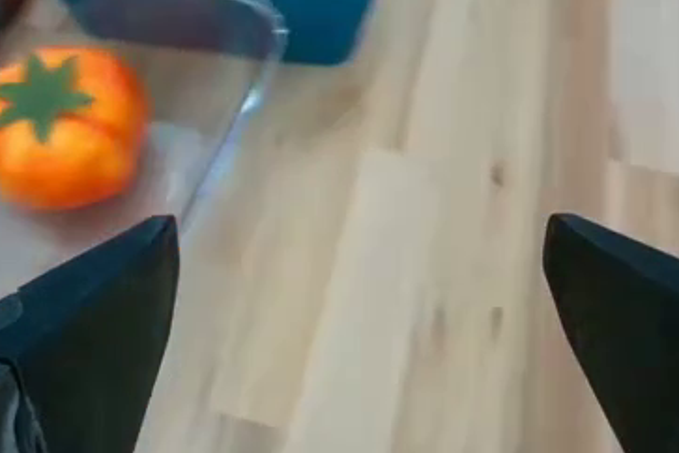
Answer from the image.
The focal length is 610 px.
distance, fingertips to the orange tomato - 19 centimeters
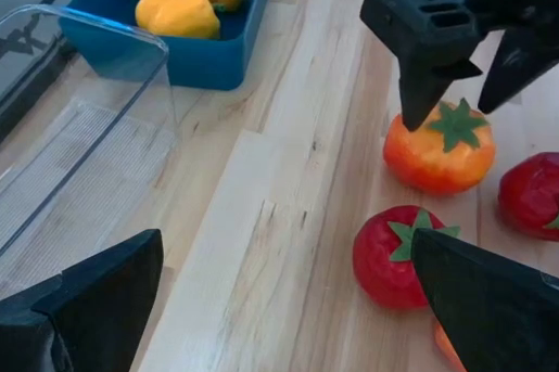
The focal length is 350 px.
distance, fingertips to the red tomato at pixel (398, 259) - 13 centimeters
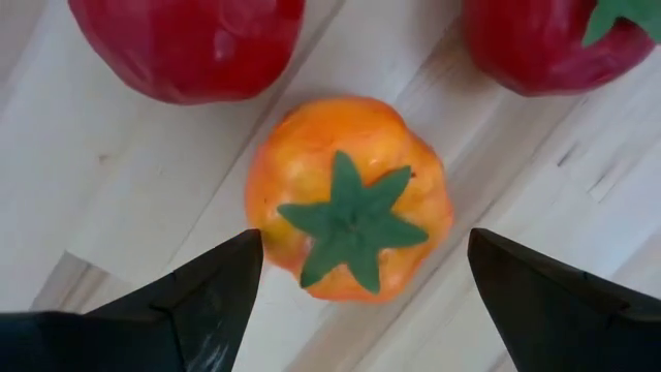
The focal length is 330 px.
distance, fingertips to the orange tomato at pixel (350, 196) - 2 centimeters
